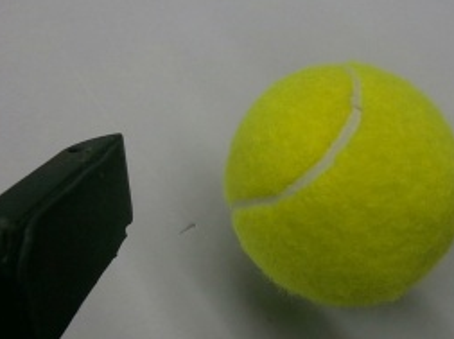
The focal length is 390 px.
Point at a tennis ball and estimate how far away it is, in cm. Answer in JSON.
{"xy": [345, 173], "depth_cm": 8.3}
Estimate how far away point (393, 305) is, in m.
0.13
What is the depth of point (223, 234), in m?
0.14
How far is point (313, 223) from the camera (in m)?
0.08
